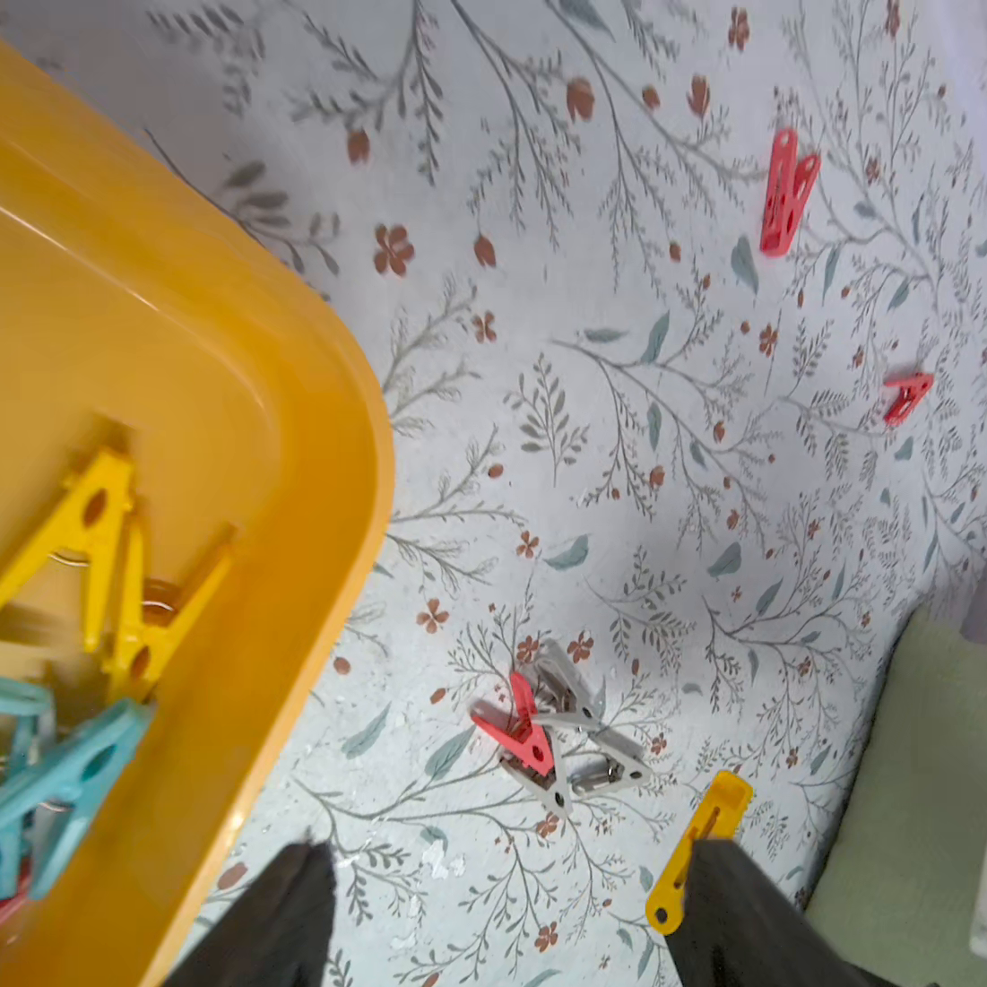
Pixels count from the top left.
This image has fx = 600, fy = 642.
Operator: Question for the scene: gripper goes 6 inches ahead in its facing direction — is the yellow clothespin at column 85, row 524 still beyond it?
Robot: no
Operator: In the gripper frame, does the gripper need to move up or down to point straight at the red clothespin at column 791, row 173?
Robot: up
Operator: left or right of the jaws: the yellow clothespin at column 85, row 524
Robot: left
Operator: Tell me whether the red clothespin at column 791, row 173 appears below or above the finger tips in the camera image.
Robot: above
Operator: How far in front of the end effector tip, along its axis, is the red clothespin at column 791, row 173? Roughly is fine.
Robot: ~31 centimetres
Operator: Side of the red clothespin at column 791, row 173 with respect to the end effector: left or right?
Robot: right
